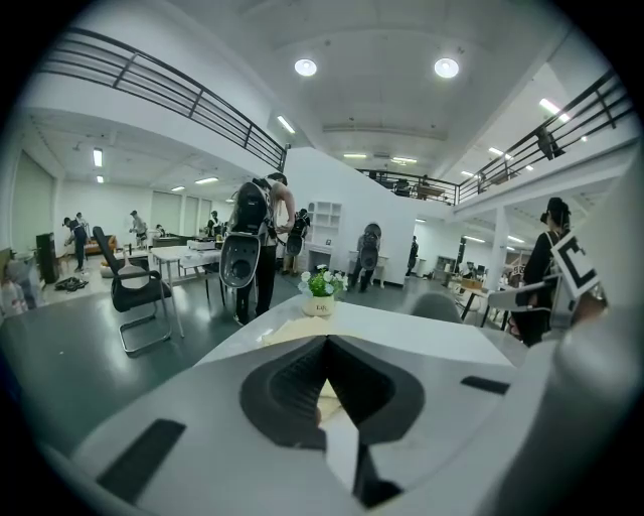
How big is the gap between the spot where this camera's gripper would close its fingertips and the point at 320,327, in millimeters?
415

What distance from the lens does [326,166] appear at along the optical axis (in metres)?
3.850

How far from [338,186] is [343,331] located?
3985 millimetres

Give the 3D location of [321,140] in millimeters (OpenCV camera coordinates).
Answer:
(-87, -5442, 5966)

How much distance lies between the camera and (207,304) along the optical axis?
1658 millimetres

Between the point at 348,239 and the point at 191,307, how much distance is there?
3.493 metres

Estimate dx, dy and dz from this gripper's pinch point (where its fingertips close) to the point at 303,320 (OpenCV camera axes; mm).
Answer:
(-76, 157, 381)

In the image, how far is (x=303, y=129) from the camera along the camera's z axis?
15.674 feet

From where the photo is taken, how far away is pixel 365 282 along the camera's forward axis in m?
3.067

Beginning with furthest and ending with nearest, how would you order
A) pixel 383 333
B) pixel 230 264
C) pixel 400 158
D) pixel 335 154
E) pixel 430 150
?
pixel 335 154, pixel 400 158, pixel 430 150, pixel 230 264, pixel 383 333

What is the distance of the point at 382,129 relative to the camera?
15.700 ft

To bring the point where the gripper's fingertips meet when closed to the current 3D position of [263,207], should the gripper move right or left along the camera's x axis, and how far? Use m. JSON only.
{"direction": "left", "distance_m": 0.520}

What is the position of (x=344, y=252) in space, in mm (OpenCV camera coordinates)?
(554, -167, 3930)

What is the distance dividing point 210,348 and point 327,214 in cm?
364.9

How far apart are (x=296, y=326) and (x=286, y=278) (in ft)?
9.342

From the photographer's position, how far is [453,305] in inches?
30.63

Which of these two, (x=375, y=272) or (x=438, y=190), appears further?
(x=438, y=190)

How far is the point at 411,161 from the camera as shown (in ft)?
18.989

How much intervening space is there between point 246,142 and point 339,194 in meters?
2.721

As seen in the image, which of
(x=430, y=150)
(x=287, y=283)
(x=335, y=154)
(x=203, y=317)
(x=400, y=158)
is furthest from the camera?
(x=335, y=154)

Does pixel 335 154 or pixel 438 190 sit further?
pixel 335 154

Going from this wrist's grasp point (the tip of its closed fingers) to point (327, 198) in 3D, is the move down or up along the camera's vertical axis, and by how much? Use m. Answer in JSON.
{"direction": "up", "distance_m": 1.685}

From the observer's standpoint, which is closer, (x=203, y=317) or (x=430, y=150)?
(x=203, y=317)

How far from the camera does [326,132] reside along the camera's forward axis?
5782mm

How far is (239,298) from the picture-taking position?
4.739ft

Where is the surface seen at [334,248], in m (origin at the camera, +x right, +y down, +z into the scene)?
(0.290, -0.270, 3.913)

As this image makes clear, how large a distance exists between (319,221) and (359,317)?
3.641 meters
